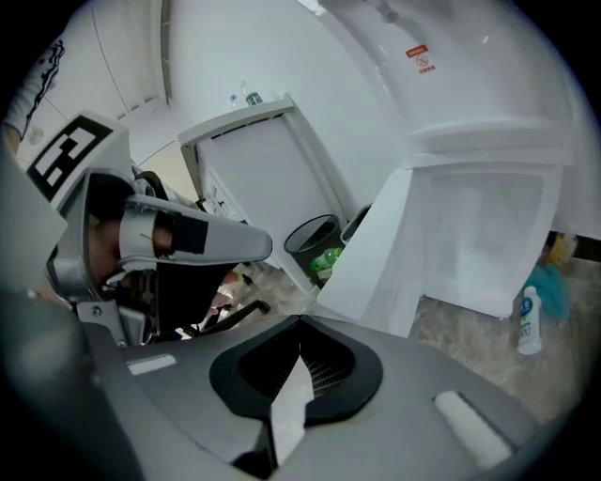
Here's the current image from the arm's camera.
<question>I'd like the distance from the camera to the spot at pixel (195, 221).</question>
<answer>2.6 inches</answer>
<question>Is the door at (372, 253) at less than 2 inches from the camera?</question>
<answer>No</answer>
<question>depth of the spot at pixel (289, 225)</question>
<answer>23.3 inches</answer>
